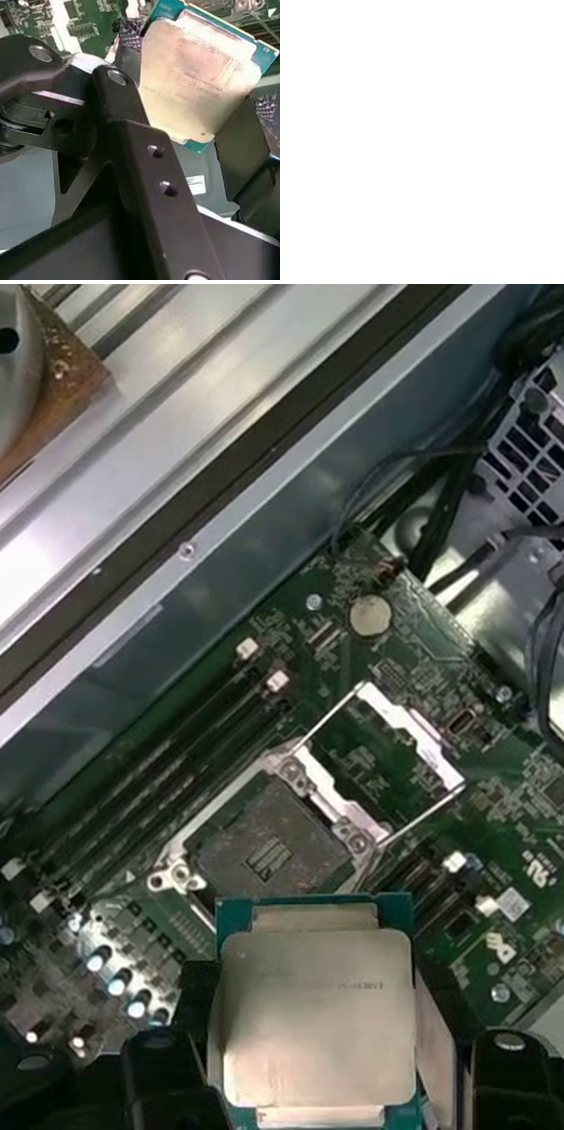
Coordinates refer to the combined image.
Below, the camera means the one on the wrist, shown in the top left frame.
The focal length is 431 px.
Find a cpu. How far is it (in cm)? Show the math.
Position in the image: (191, 73)
Endpoints: (140, 49), (239, 101)
Apparent size = √((239 - 140)² + (101 - 49)²) = 112 px
True size ≈ 3.8 cm
Distance from the camera = focal length · true size / apparent size = 431 · 3.8 / 112 = 14.6 cm
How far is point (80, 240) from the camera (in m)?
0.069
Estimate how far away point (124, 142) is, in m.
0.087
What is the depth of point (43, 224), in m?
0.263
